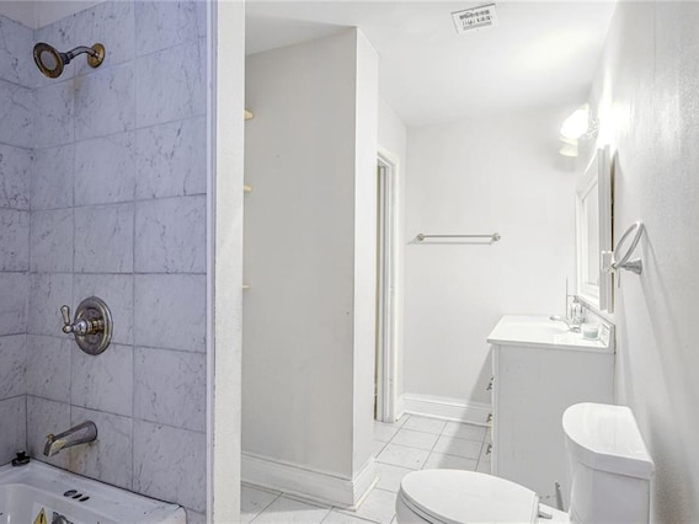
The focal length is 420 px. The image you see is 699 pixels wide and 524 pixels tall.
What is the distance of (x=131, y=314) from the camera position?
124cm

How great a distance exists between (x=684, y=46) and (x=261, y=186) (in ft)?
6.08

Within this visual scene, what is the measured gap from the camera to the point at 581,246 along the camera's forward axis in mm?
2790

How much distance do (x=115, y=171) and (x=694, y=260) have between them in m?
1.54

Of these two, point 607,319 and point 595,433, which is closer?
point 595,433

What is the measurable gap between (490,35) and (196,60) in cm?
160

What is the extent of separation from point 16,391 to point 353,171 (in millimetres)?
1601

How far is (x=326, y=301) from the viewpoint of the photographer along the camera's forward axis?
2.14 meters

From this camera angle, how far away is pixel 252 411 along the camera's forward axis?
7.66ft

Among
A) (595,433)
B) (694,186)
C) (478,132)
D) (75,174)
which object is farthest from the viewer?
(478,132)

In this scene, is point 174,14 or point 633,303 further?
point 633,303

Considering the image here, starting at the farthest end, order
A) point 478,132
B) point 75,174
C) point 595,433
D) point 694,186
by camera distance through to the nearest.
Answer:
point 478,132
point 75,174
point 595,433
point 694,186

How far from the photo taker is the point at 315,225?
7.11ft

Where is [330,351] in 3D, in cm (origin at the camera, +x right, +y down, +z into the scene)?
(-10, 46, 214)

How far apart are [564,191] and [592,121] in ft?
2.04

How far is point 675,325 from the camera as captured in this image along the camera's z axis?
3.31 ft

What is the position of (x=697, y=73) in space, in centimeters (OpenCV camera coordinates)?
(73, -40, 88)

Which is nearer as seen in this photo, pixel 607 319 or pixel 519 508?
pixel 519 508

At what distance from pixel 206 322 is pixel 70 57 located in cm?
94

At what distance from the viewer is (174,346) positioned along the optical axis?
117cm

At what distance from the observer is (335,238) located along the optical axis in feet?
6.95

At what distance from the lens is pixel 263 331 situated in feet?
7.55

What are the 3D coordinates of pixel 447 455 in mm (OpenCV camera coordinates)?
(614, 1217, 2613)
